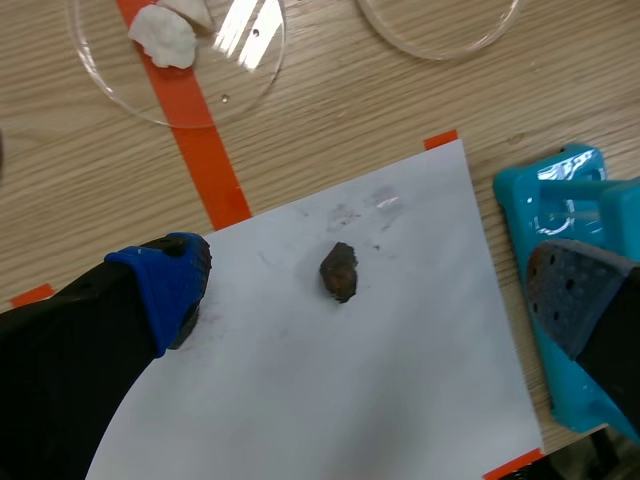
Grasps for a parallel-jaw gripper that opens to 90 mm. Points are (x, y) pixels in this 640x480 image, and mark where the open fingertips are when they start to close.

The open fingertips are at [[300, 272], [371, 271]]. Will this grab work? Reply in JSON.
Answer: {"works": true}

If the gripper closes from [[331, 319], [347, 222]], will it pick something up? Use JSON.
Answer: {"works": true}

